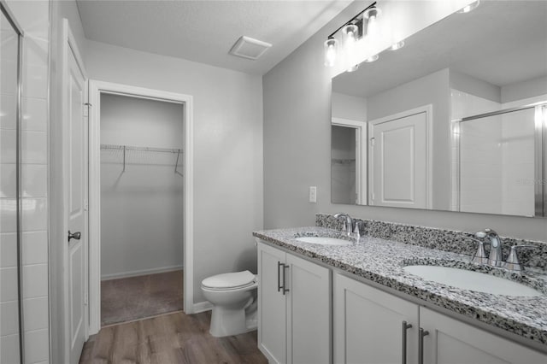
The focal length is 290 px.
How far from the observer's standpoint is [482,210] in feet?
4.10

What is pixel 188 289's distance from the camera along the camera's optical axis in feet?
8.77

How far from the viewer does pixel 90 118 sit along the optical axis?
229 cm

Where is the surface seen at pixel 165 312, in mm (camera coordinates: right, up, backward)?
(-1009, -1216, -2684)

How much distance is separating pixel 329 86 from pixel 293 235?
1.12 metres

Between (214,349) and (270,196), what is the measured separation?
1.42 m

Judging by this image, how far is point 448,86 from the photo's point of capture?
138cm

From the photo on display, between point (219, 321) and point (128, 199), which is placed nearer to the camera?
point (219, 321)

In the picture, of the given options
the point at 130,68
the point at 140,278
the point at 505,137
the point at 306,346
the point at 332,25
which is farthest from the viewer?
the point at 140,278

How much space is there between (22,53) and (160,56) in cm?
152

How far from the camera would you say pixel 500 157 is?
1.19 metres

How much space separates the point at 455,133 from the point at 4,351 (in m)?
2.07

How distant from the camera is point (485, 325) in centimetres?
73

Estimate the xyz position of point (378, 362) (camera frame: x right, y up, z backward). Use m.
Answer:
(0.37, -0.65, -1.03)

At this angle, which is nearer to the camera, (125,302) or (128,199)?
(125,302)

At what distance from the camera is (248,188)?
3004 mm

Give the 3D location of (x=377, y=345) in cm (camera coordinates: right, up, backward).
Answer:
(37, -59, -103)

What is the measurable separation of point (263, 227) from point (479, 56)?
2.30m

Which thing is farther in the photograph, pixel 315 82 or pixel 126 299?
pixel 126 299

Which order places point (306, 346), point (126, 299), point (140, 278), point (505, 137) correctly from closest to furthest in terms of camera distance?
point (505, 137)
point (306, 346)
point (126, 299)
point (140, 278)

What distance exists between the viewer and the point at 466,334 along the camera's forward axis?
29.8 inches

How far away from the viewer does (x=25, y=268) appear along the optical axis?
124 centimetres

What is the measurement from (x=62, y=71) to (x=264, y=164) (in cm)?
188
